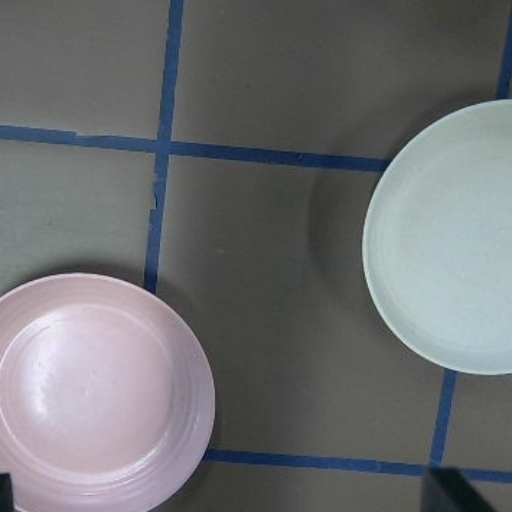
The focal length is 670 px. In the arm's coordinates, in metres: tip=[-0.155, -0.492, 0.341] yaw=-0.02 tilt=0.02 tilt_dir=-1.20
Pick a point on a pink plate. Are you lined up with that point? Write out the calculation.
Pink plate: pixel (81, 388)
Spot straight below the gripper: (177, 260)
Offset right in the picture ≈ -0.077 m
Offset up in the picture ≈ -0.101 m
Picture right, in the arm's axes = (cos(yaw), sin(yaw)) = (cos(-0.02), sin(-0.02)) = (1.000, -0.020)
Picture up, in the arm's axes = (-sin(yaw), cos(yaw)) = (0.020, 1.000)
Move = offset right * picture right + offset up * picture up = -0.077 * (1.000, -0.020) + (-0.101) * (0.020, 1.000) = (-0.079, -0.099) m
Target = tip + move = (-0.155, -0.492) + (-0.079, -0.099) = (-0.234, -0.591) m
Length of the move = sqrt((-0.079)^2 + (-0.099)^2) = 0.127 m
Lined up (within 0.02 m)? 0.127 >= 0.02, so no
